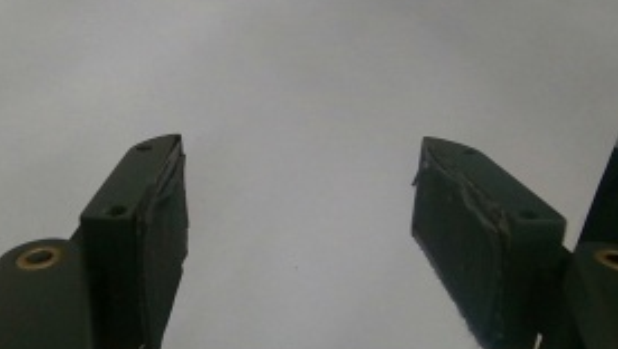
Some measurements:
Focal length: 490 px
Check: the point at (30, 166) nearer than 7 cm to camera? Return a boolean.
False
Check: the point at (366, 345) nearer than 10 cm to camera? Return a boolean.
False
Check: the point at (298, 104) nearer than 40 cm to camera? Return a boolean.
True
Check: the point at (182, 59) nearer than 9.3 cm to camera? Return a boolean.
False
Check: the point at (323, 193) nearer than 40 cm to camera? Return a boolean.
True
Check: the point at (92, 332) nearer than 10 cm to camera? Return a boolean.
True
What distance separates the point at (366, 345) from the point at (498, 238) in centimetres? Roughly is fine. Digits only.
12
